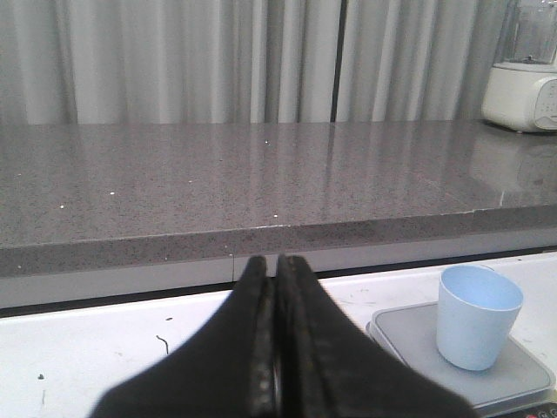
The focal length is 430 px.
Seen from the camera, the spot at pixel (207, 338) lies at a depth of 77mm.
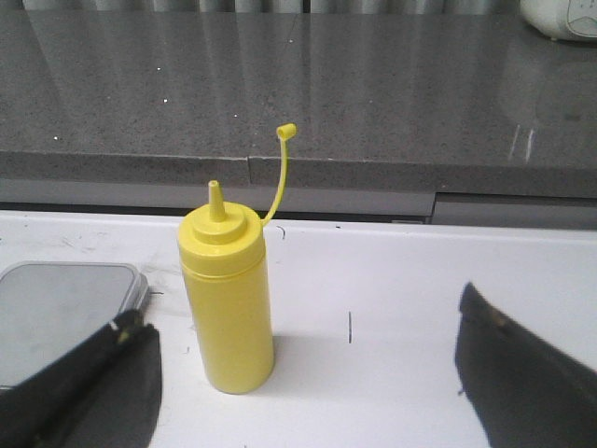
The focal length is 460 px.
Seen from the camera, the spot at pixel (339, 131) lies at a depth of 579mm.
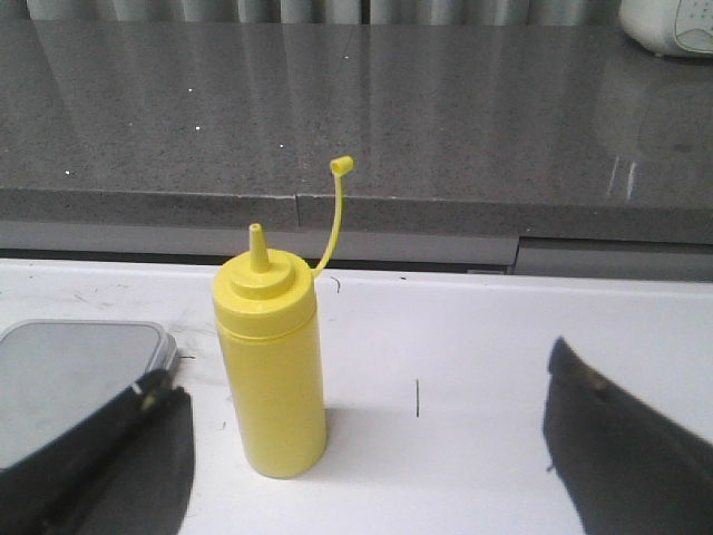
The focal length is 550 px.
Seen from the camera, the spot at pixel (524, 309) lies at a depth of 537mm.
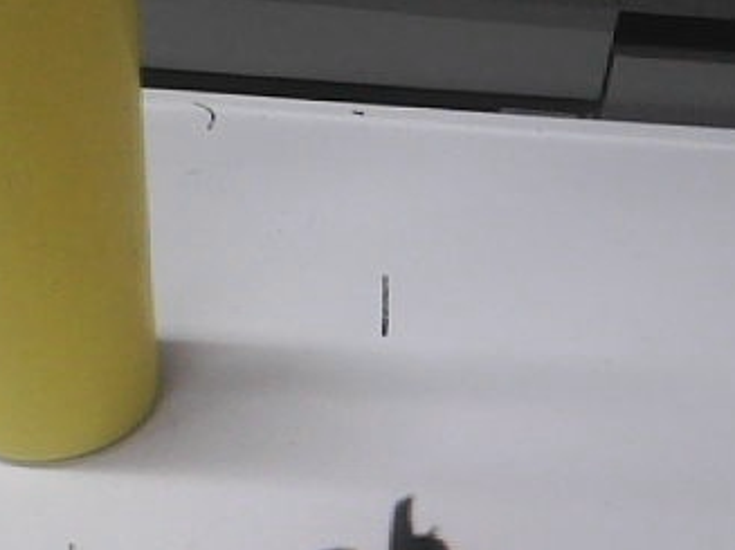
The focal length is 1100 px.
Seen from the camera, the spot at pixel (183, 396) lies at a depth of 348mm.
